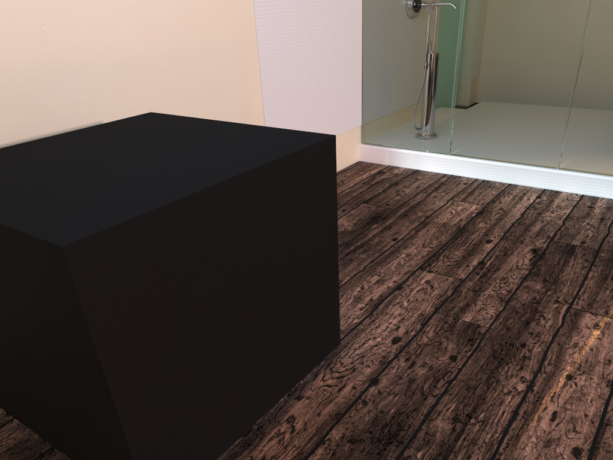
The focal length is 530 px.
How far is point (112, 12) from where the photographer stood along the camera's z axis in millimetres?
2082

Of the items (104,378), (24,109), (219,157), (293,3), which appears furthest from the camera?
(293,3)

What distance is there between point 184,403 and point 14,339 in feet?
1.46

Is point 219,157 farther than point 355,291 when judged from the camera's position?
No

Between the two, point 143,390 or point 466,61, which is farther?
point 466,61

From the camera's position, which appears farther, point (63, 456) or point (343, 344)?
point (343, 344)

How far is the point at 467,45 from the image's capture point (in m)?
3.20

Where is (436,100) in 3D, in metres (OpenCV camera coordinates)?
(0.84, -0.98, 3.45)

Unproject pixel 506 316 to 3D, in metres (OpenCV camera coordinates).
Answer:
(0.77, 0.25, 2.04)

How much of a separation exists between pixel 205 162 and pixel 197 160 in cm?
3

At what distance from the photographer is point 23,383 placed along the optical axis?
1427mm

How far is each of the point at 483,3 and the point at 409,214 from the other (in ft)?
4.28

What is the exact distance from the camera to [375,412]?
162 centimetres

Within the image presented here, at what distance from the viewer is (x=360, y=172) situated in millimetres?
3701

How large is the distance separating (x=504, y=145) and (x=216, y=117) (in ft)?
5.94

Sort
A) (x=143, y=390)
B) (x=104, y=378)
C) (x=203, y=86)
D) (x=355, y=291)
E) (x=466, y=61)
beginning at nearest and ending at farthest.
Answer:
(x=104, y=378) → (x=143, y=390) → (x=355, y=291) → (x=203, y=86) → (x=466, y=61)

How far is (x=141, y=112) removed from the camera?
7.52 feet

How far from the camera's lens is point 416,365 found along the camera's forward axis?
5.93ft

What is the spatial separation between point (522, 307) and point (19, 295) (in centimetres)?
175

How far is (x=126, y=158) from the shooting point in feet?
4.57

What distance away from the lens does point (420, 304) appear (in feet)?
7.02

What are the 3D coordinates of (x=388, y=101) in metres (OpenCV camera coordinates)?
(0.57, -1.03, 3.65)

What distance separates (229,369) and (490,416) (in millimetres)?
796
